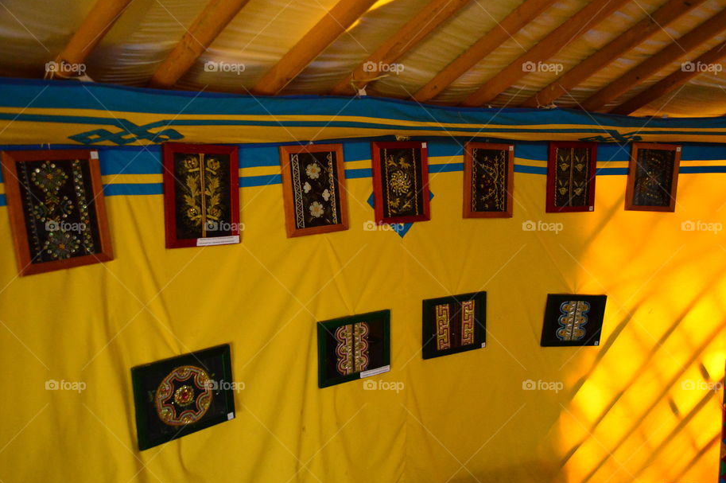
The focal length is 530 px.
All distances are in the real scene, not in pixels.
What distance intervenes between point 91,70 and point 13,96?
353 mm

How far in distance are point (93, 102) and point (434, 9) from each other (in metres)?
1.51

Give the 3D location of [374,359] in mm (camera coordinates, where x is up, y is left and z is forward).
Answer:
(-730, -70, 3305)

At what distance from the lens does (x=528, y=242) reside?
3.70m

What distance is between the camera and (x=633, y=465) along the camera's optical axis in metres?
4.17

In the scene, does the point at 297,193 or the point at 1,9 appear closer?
the point at 1,9

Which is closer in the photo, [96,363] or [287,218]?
[96,363]

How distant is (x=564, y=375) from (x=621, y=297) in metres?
0.73

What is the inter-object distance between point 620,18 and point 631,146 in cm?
121

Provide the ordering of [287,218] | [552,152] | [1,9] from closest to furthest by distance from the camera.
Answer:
1. [1,9]
2. [287,218]
3. [552,152]

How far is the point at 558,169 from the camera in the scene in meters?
3.69

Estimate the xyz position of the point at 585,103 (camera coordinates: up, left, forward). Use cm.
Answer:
(96, -156, 371)

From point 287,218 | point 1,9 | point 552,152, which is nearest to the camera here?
point 1,9

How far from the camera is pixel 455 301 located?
11.6 ft

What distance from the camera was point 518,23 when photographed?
2.61m

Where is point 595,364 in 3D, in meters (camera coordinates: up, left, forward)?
(-0.92, -1.75, 3.99)

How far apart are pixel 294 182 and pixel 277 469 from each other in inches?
63.3

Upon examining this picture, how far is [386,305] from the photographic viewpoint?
10.9ft

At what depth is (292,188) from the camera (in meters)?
2.86

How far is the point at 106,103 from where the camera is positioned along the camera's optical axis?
7.36 ft

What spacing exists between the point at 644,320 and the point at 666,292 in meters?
0.27

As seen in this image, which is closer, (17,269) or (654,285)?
(17,269)

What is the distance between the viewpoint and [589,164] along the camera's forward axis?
3753 millimetres
